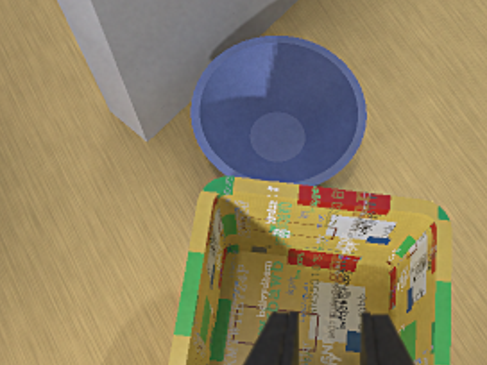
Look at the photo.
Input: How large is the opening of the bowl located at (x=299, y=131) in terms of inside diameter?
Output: roughly 2.9 inches
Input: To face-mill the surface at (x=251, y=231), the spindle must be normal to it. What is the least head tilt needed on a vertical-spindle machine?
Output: roughly 90 deg
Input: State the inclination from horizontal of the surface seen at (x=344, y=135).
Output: roughly 54 deg
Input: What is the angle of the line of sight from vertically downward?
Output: roughly 21 deg
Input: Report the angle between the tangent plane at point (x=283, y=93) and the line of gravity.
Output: roughly 42 deg
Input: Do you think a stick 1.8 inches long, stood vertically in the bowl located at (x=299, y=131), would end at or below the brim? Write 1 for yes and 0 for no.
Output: 0
